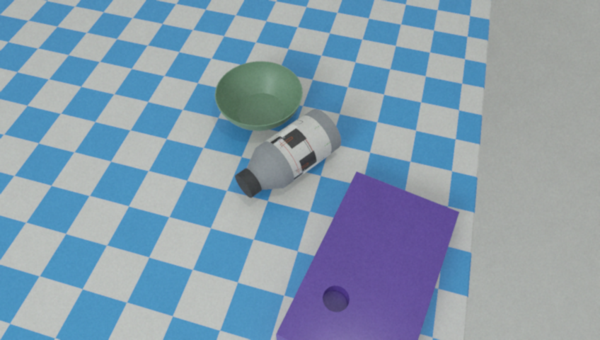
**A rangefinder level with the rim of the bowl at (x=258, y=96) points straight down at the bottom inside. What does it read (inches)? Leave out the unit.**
1.3

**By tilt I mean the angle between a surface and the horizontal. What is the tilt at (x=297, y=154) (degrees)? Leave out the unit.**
41

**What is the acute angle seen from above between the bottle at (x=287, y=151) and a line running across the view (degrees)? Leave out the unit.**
41

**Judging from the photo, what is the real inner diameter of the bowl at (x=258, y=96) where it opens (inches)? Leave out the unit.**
4.0

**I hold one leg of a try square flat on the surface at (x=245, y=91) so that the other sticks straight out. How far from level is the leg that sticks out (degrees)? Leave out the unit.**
44

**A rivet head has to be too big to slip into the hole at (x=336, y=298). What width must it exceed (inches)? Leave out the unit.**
1.0

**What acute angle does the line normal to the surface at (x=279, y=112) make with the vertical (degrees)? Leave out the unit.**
1

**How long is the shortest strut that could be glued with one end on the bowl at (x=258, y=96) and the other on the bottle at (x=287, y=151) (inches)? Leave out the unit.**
0.3

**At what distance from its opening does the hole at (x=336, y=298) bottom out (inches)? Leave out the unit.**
0.5

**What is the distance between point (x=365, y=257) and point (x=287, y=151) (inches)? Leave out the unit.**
5.3

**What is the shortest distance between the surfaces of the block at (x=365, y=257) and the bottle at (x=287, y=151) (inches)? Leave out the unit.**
1.5

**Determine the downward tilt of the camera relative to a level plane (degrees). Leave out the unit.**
57

